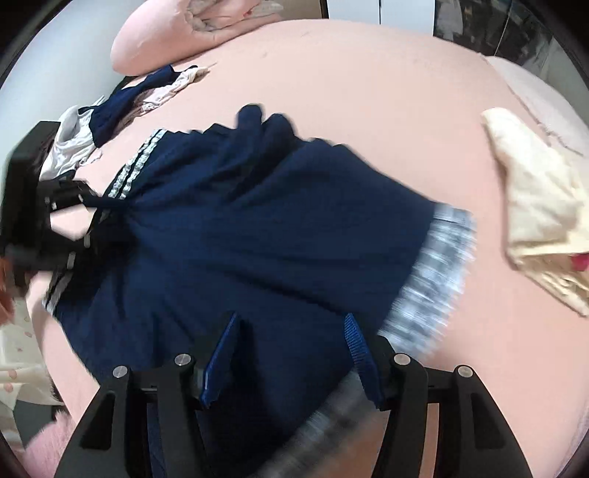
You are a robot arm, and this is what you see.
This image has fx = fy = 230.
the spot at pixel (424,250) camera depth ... 132 mm
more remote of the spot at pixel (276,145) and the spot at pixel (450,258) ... the spot at pixel (276,145)
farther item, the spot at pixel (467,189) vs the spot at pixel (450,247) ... the spot at pixel (467,189)
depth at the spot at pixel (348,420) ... 101 mm
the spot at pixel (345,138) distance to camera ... 196 mm
